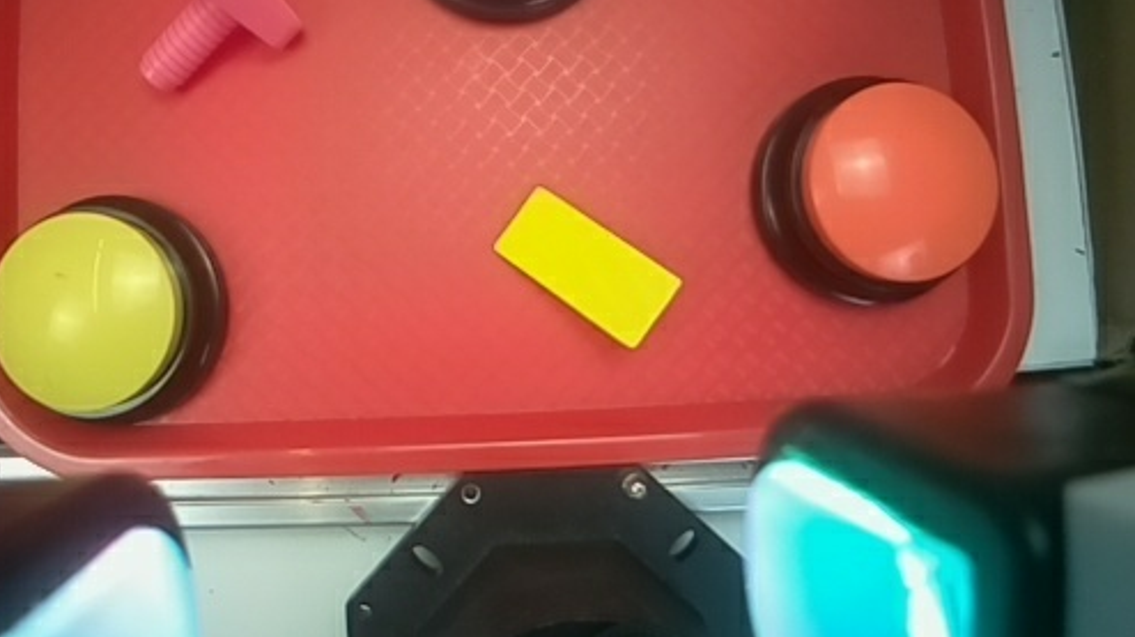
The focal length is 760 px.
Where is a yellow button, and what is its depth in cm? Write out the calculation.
Location: (97, 311)
Opposite edges: (41, 400), (129, 223)
Span in pixels = √((129 − 41)² + (400 − 223)²) = 198 px
Physical span ≈ 6.9 cm
Distance = focal length × physical span ÷ span in pixels = 760 × 6.9 ÷ 198 = 26.5 cm
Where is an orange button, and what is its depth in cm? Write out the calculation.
Location: (892, 180)
Opposite edges: (833, 116), (971, 254)
Span in pixels = √((971 − 833)² + (254 − 116)²) = 195 px
Physical span ≈ 6.8 cm
Distance = focal length × physical span ÷ span in pixels = 760 × 6.8 ÷ 195 = 26.5 cm
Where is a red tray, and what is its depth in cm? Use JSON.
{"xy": [359, 205], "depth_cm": 29.1}
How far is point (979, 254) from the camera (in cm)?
28.5
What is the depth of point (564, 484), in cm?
28.0
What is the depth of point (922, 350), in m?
0.29
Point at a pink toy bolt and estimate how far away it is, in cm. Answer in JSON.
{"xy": [219, 14], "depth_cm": 27.3}
